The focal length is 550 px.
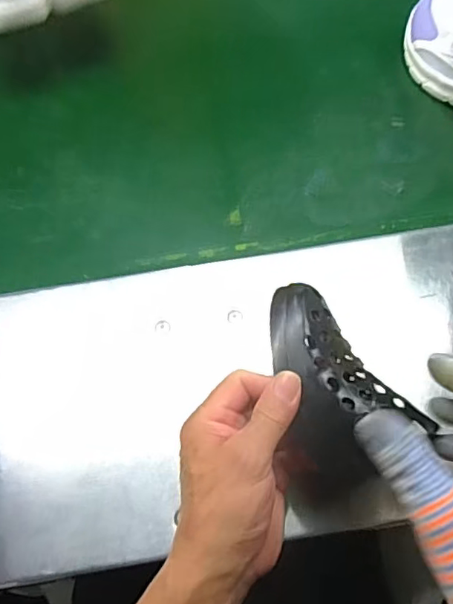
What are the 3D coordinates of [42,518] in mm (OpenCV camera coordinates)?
(-134, 158, 388)

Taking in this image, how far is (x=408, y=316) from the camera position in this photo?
0.459m

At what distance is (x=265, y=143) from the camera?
58.6 cm

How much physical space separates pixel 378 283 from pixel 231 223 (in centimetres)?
15.5

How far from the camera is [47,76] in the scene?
659mm

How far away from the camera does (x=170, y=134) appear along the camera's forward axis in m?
0.601

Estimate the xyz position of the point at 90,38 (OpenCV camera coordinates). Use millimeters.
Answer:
(-172, -331, 697)

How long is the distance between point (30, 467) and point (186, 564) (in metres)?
0.169

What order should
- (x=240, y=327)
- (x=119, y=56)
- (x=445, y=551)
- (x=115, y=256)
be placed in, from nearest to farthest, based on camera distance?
(x=445, y=551) → (x=240, y=327) → (x=115, y=256) → (x=119, y=56)

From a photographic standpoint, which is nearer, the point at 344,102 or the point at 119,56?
the point at 344,102

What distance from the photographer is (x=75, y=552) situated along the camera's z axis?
37.6cm

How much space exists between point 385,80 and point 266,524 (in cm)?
50.9

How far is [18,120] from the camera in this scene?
618 millimetres

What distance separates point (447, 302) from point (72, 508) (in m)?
0.342

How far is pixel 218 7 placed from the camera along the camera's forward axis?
70.3 centimetres

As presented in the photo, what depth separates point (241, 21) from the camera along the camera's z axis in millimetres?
688

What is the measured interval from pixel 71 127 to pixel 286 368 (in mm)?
409

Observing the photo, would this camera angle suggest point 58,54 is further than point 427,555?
Yes

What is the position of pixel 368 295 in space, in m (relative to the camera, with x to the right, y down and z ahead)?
(0.122, -0.005, 0.473)

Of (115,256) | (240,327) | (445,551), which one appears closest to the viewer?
(445,551)

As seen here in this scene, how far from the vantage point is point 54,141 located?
599 mm

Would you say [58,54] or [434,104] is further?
[58,54]

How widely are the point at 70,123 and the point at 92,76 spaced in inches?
3.26
